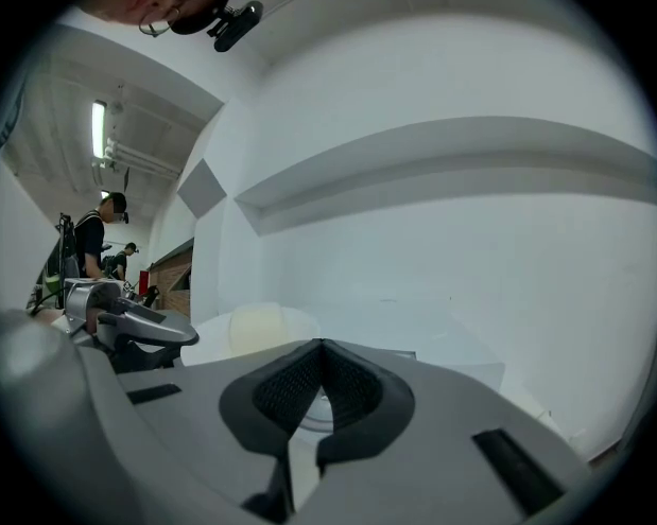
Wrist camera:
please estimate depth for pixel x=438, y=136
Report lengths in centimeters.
That's 32 centimeters.
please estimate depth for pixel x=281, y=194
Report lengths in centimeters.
That's 65 centimeters.
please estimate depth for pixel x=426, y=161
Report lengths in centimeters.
That's 42 centimeters.
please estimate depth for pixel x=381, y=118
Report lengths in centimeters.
That's 34 centimeters.
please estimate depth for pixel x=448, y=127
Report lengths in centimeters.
That's 29 centimeters.
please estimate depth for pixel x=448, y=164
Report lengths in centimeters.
That's 39 centimeters.
